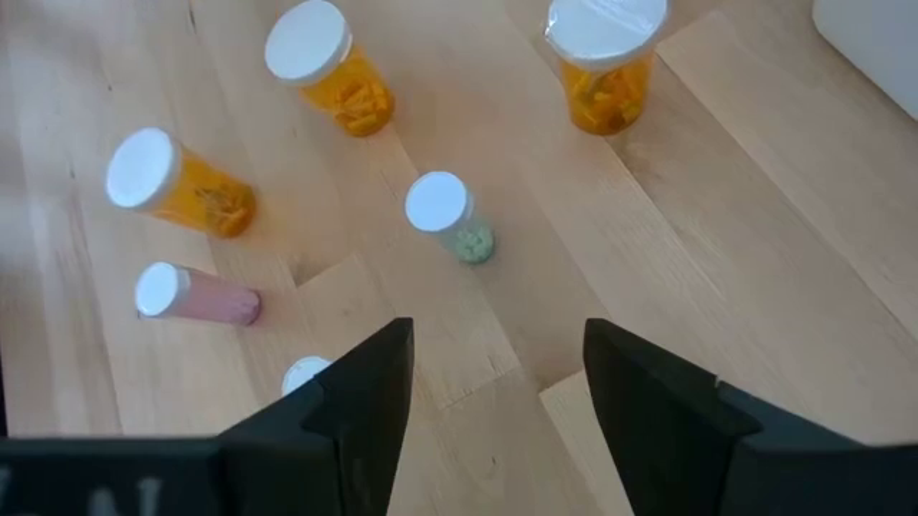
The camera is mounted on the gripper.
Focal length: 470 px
If this photo were rotated 180 degrees, would the bottle at (317,59) end up right of centre? Answer in JSON. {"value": "yes"}
Which direction, right or left, is a sideways-moving arm going if it passes over the white cap at (600,30) before the bottle at (317,59)? Answer in JSON. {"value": "left"}
To close up the packing gap between the gripper and the white cap at (600,30), which direction should the white cap at (600,30) be pushed, as seen from the camera, right or left? Answer in JSON. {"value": "left"}
